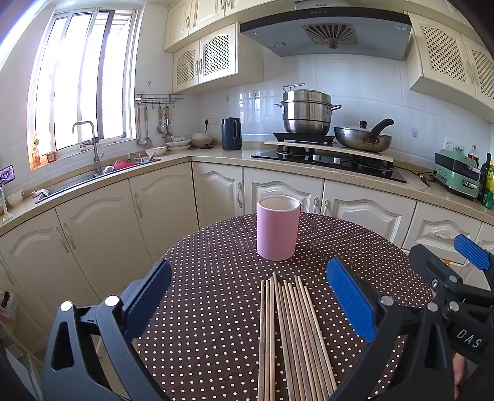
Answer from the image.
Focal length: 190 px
**Question:** Looking at the picture, what's the actual width of the pink cylindrical holder near (278,230)? Tell me briefly.
**Answer:** Approximately 8.5 cm.

**Question:** From end to end, how long is the pink cylindrical holder near (278,230)? Tell me briefly.
**Answer:** Around 14.4 cm long.

**Question:** Which lies at the greater depth: the round polka-dot table near (215,292) or the steel pot near (305,113)? Tell me briefly.
**Answer:** The steel pot, by depth.

**Question:** What's the z-distance of the wok near (363,137) from the camera? Tell me briefly.
**Answer:** Close to 71.0 cm.

**Question:** I'd like to know which is nearer the camera: the dark kettle near (231,134) or the pink cylindrical holder near (278,230). Tell me briefly.
**Answer:** It's the pink cylindrical holder.

